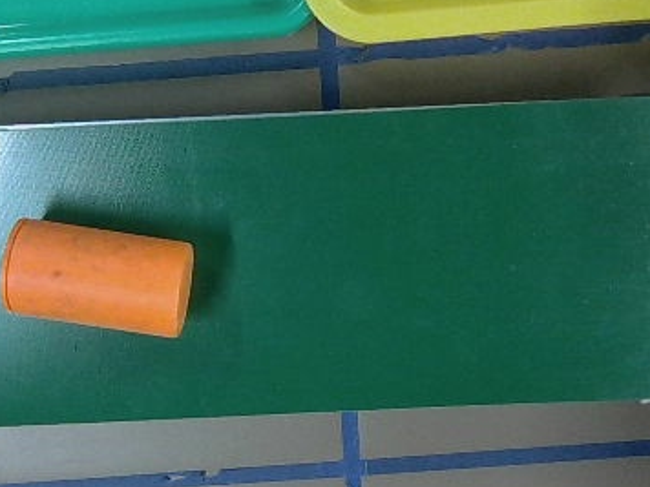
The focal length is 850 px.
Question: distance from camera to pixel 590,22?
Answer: About 44.5 centimeters.

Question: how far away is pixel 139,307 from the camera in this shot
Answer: About 38.6 centimeters.

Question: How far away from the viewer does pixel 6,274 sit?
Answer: About 38.7 centimeters.

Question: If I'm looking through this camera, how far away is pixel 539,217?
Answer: About 41.5 centimeters.

